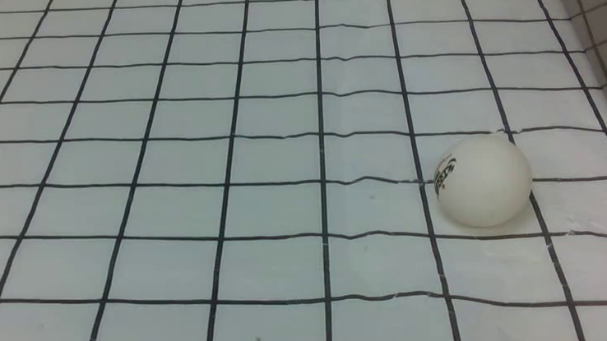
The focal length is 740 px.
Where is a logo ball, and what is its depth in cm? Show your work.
Pixel: (481, 181)
Edges: (437, 197), (530, 166)
Size in the image = √((530 - 437)² + (197 - 166)²) = 98 px
Actual size ≈ 4.0 cm
Depth = focal length × actual size / size in the image = 740 × 4.0 / 98 = 30.2 cm
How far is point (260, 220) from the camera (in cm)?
34.5
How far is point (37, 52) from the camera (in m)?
0.468
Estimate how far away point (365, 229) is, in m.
0.335
